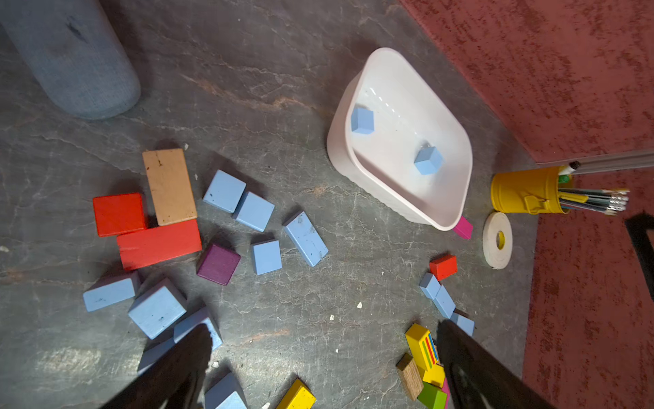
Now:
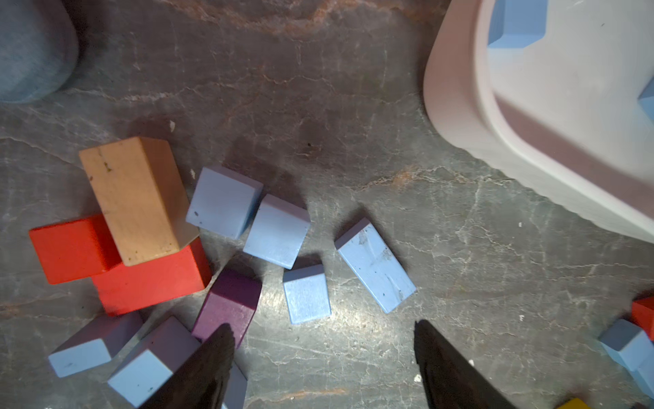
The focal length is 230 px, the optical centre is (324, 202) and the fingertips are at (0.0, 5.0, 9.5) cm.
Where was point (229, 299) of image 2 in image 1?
[216, 257]
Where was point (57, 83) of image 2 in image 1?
[122, 111]
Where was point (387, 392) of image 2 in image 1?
[314, 330]
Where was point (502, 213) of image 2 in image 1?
[367, 213]
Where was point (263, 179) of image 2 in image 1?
[245, 182]
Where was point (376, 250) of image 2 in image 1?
[307, 226]
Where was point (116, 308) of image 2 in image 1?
[133, 264]
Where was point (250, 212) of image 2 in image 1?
[240, 198]
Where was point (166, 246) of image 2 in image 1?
[189, 214]
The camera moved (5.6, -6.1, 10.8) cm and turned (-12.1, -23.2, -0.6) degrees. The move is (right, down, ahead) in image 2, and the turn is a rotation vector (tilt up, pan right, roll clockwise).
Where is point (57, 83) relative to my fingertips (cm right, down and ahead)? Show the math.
Match in image 1: (122, 111)
Lens distortion: small
Corrected for the turn = (122, 111) rotated by (12.1, 23.2, 0.6) degrees = (239, 76)
Shift in x = 239 - 57 = 182 px
Pixels from centre = 239 - 324 = -85 px
Depth = (focal length * move right - pixels from centre * move ahead) / shift = (230 * 5.6 - (-85) * 10.8) / 182 = (1288 - (-918)) / 182 = 2206 / 182 = 12.1 cm
Right of the camera: about -14.1 cm
Down from the camera: about -5.9 cm
From the fingertips = (right, down, depth) - fingertips = (-14.1, -5.9, 12.1) - (0.0, 5.0, 9.5) = (-14.1, -10.9, 2.6) cm
Is that point where the fingertips would close? no
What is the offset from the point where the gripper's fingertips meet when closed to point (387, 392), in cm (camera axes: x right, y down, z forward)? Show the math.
Match in image 1: (314, 330)
Lens distortion: small
Corrected for the turn = (314, 330) rotated by (12.1, 23.2, 0.6) degrees = (407, 278)
Shift in y = 278 - 392 = -114 px
Pixels from centre = 278 - 202 = 76 px
Depth = (focal length * move down - pixels from centre * move ahead) / shift = (230 * (-6.1) - 76 * 10.8) / (-114) = (-1403 - 820.8) / (-114) = -2223.8 / (-114) = 19.5 cm
Right of the camera: about 5.4 cm
Down from the camera: about 15.1 cm
From the fingertips = (right, down, depth) - fingertips = (5.4, 15.1, 19.5) - (0.0, 5.0, 9.5) = (5.4, 10.1, 10.0) cm
Is that point where the fingertips would close? no
